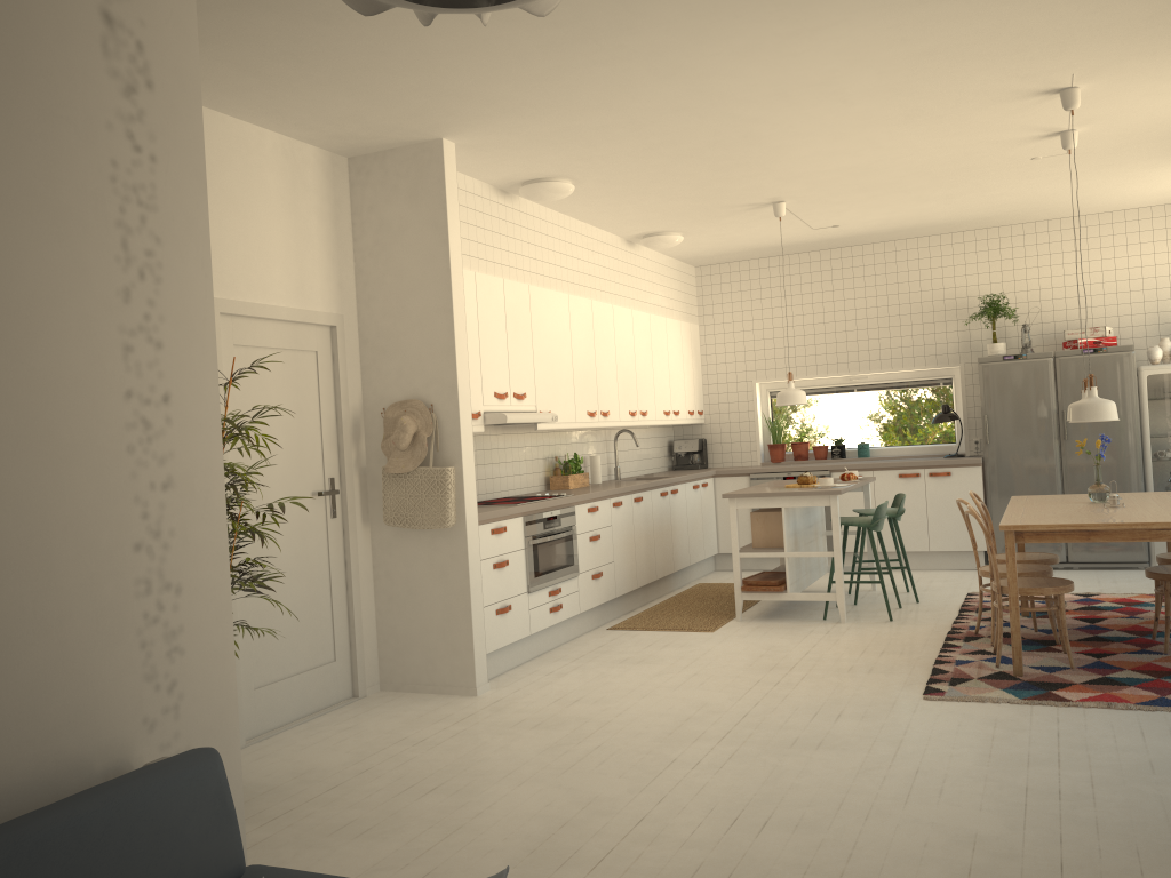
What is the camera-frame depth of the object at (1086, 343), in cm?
822.7
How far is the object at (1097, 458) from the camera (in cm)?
569.7
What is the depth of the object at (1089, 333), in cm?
823.2
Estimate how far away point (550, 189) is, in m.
6.295
